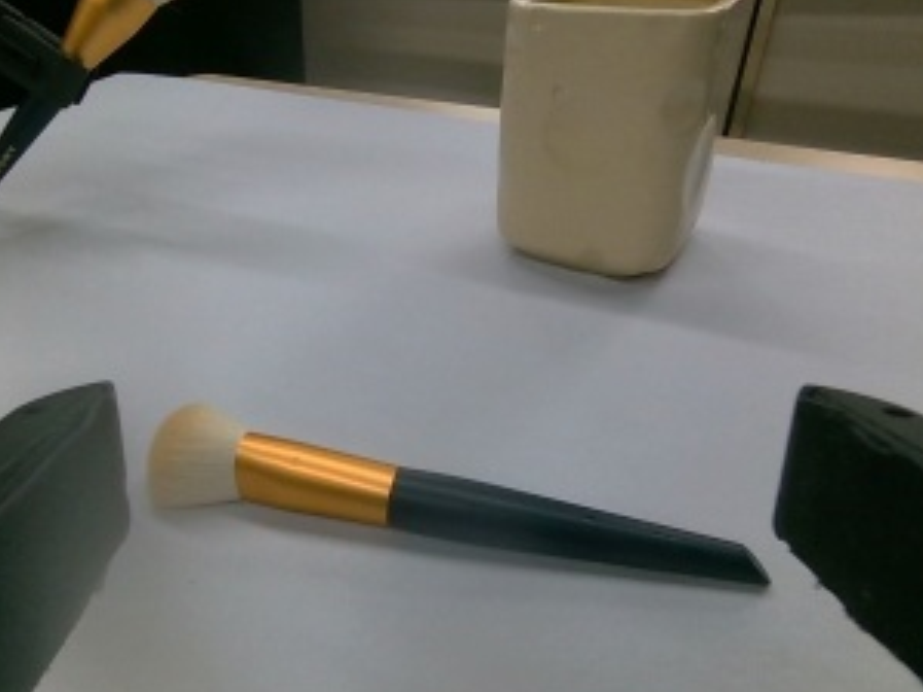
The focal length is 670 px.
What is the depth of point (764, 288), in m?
0.285
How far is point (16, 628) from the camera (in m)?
0.065
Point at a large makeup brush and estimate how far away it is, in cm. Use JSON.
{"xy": [217, 461], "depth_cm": 19.3}
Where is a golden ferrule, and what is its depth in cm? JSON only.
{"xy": [294, 477], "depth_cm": 19.1}
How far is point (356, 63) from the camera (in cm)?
171.4
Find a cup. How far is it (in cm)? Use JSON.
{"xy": [618, 57], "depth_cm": 24.4}
